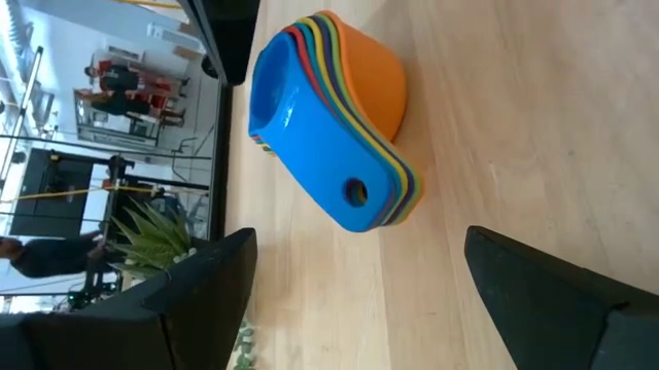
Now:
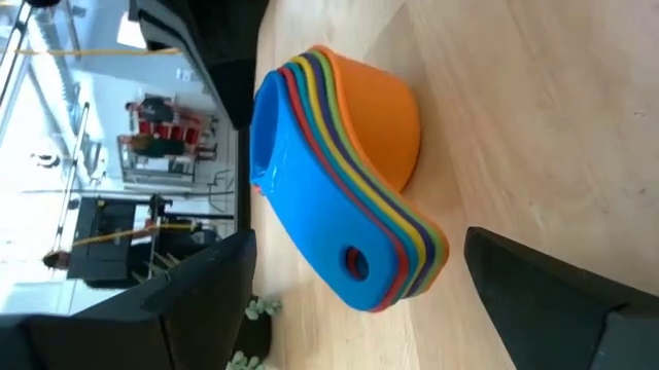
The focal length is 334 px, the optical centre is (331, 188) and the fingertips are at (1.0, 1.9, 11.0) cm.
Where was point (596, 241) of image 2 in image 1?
[536, 192]
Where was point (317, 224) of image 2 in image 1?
[323, 163]
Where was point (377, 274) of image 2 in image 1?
[374, 201]
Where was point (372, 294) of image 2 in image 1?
[367, 218]
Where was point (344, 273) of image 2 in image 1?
[345, 202]
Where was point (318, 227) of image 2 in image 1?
[324, 166]
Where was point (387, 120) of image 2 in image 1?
[381, 87]
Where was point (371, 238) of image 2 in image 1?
[371, 171]
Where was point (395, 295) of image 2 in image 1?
[380, 220]
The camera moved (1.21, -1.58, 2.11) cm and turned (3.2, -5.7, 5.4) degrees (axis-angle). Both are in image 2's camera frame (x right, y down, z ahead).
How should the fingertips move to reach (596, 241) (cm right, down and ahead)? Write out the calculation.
Same point in image 1: (536, 192)
Lens distortion: small
Without the rotation = (536, 192) rotated by (-3.2, 5.7, -5.4) degrees = (585, 189)
Disparity in y = 189 - 241 = -52 px
Pixels from centre = 189 - 188 = 1 px
Depth = (focal length * move down - pixels from centre * move ahead) / disparity = (334 * (-1.58) - 1 * 2.11) / (-52) = (-527.72 - 2.11) / (-52) = -529.83 / (-52) = 10.2 cm
Right of the camera = (x - centre x) * depth / focal length = (596 - 331) * 10.2 / 334 = 8.1 cm
Down from the camera = (y - centre y) * depth / focal length = (241 - 188) * 10.2 / 334 = 1.6 cm
From the fingertips = (right, down, depth) - fingertips = (8.1, 1.6, 10.2) - (1.0, 1.9, 11.0) = (7.1, -0.3, -0.8) cm
Between the fingers? no
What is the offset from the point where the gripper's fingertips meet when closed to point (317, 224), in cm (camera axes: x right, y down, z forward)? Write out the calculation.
Same point in image 1: (323, 163)
Lens distortion: small
Without the rotation = (323, 163) rotated by (-3.2, 5.7, -5.4) degrees = (355, 181)
Disparity in y = 181 - 224 = -43 px
Pixels from centre = 181 - 188 = -7 px
Depth = (focal length * move down - pixels from centre * move ahead) / disparity = (334 * (-1.58) - (-7) * 2.11) / (-43) = (-527.72 - (-14.77)) / (-43) = -512.95 / (-43) = 11.9 cm
Right of the camera = (x - centre x) * depth / focal length = (317 - 331) * 11.9 / 334 = -0.5 cm
Down from the camera = (y - centre y) * depth / focal length = (224 - 188) * 11.9 / 334 = 1.3 cm
From the fingertips = (right, down, depth) - fingertips = (-0.5, 1.3, 11.9) - (1.0, 1.9, 11.0) = (-1.5, -0.6, 0.9) cm
Between the fingers? maybe
